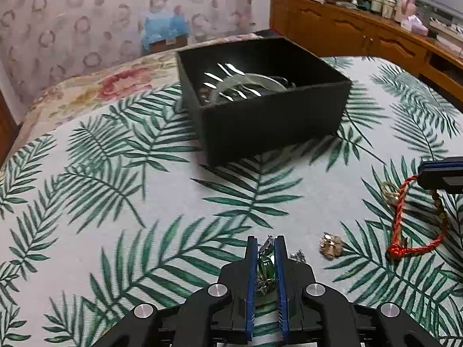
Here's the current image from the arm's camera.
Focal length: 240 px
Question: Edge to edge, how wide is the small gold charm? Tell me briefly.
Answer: Roughly 16 millimeters.

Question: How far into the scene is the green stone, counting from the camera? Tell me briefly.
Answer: Approximately 123 millimeters.

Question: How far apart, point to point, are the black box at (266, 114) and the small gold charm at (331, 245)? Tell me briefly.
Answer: Best guess: 100 millimeters.

